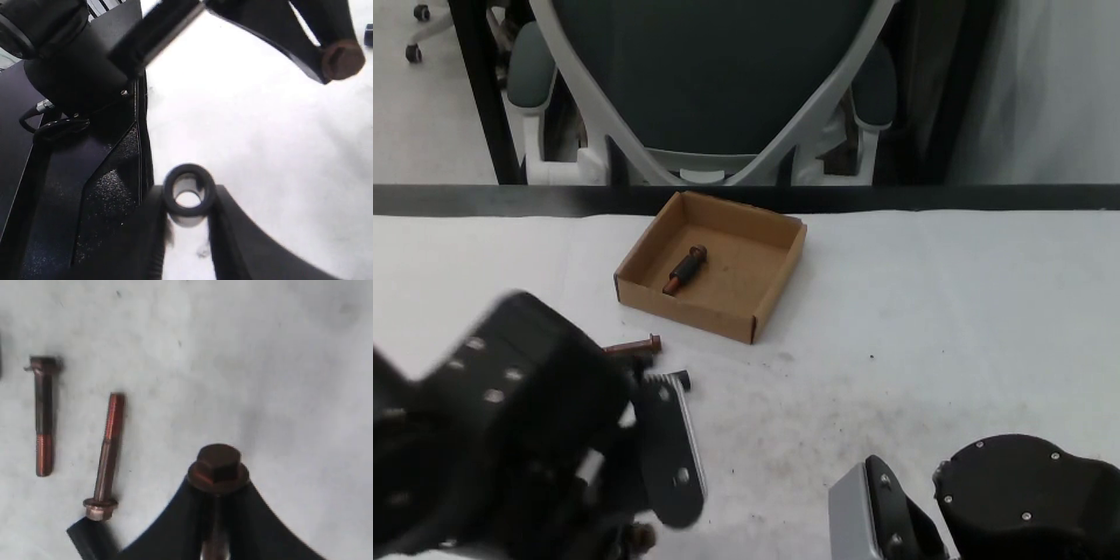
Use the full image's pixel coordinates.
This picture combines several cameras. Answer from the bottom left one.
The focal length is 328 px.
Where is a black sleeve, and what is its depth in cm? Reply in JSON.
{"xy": [92, 542], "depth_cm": 19.3}
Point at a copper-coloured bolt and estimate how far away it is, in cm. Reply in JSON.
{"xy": [218, 467], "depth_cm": 9.4}
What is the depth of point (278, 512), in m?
0.181
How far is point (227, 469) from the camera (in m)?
0.096
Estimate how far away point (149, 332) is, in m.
0.188
